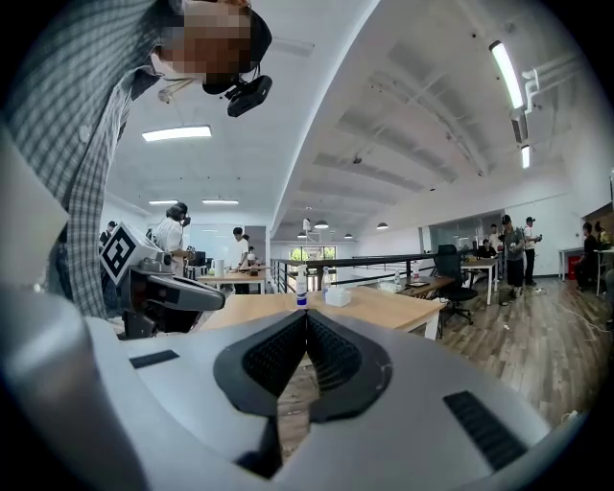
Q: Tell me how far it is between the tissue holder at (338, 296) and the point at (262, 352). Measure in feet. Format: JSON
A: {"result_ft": 2.7}
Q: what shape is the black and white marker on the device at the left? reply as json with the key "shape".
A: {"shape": "square"}
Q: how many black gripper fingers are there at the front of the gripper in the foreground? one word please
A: two
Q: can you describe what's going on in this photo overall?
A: it's a wide fisheye view from a gripper in a bright, open office or workshop with white walls and wood-look flooring. a person in a checked shirt leans in close on the left, and there's a wooden table with a bottle on it ahead. other people are standing around desks in the background.
